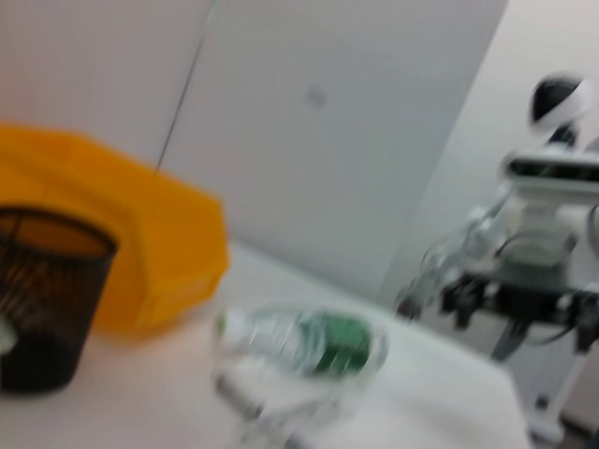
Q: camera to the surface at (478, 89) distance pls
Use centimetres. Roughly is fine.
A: 245 centimetres.
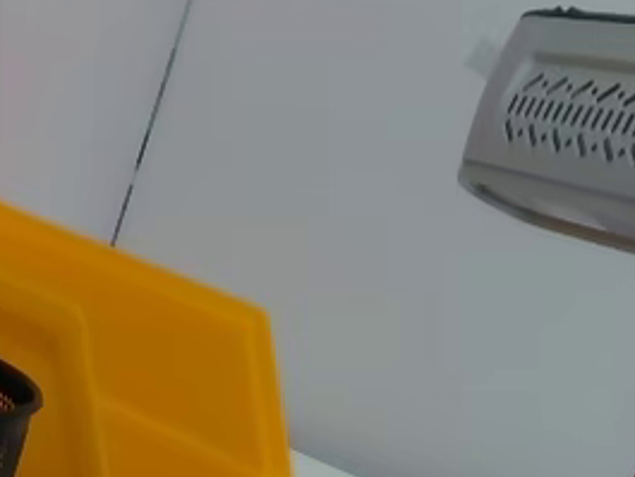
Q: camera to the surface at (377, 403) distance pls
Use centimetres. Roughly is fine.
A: 91 centimetres.
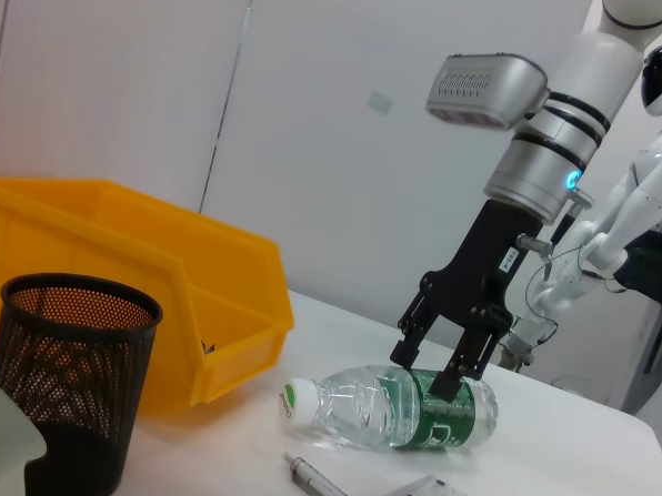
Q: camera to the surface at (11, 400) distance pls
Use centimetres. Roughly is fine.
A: 33 centimetres.
